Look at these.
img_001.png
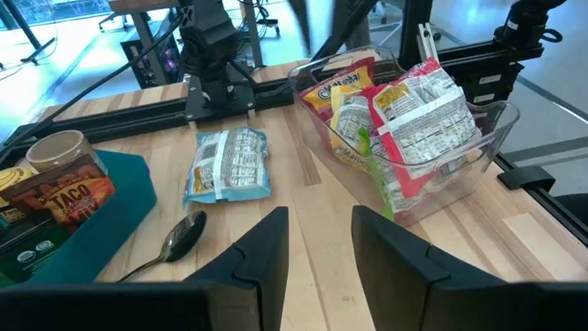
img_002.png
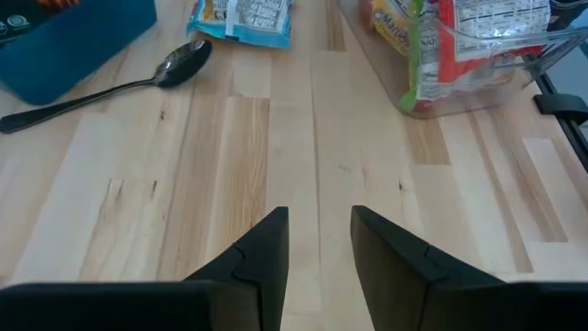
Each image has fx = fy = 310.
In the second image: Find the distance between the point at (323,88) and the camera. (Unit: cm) 33.4 cm
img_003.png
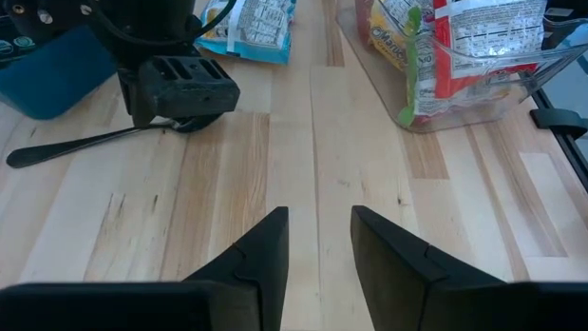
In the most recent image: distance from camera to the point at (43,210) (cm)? 25.0 cm
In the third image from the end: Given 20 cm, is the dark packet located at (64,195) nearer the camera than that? Nope
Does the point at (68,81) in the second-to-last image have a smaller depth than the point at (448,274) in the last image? Nope
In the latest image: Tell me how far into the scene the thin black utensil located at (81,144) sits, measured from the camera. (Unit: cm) 28.6 cm
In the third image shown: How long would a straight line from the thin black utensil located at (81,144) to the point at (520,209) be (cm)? 41.8 cm
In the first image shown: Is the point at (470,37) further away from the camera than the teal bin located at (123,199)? Yep
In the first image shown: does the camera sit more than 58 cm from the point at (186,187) Nope
